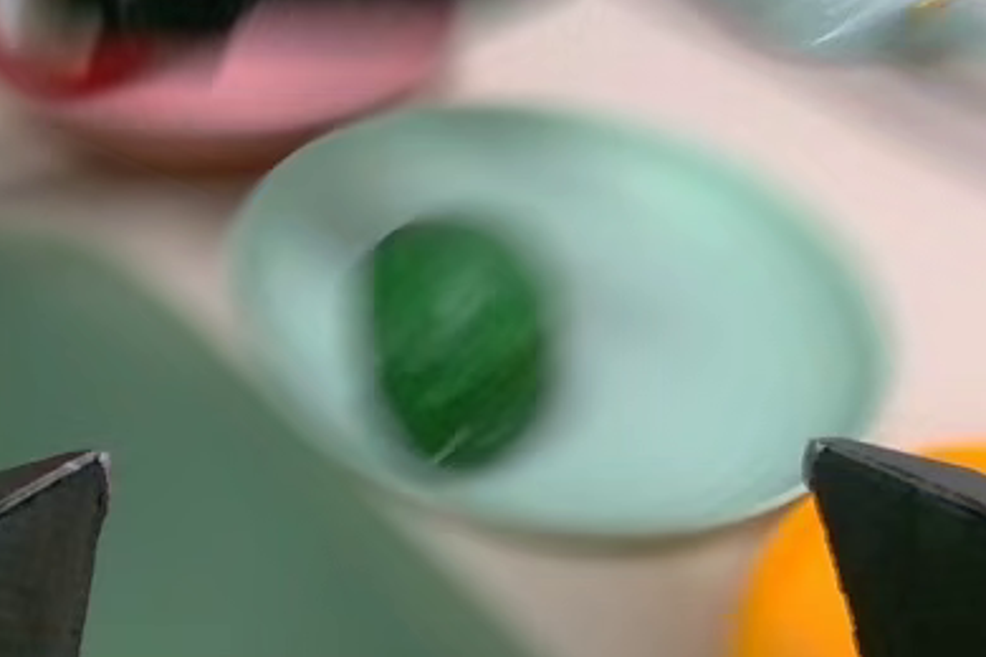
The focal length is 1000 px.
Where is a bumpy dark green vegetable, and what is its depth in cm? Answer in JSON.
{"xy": [456, 299], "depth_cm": 27.2}
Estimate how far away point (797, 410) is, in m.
0.291
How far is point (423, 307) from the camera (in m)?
0.272
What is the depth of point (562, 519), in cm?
25.8
